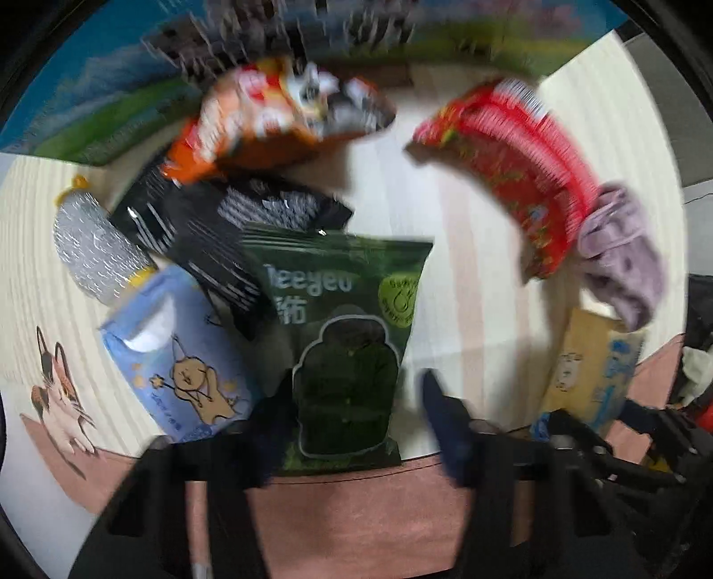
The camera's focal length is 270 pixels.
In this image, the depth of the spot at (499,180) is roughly 10.9 centimeters.
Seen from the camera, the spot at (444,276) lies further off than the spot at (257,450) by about 4.4 centimeters.
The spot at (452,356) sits 12.1 centimeters from the camera.
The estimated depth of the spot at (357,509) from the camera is 13.4 centimeters.
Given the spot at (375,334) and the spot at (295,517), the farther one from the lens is the spot at (295,517).
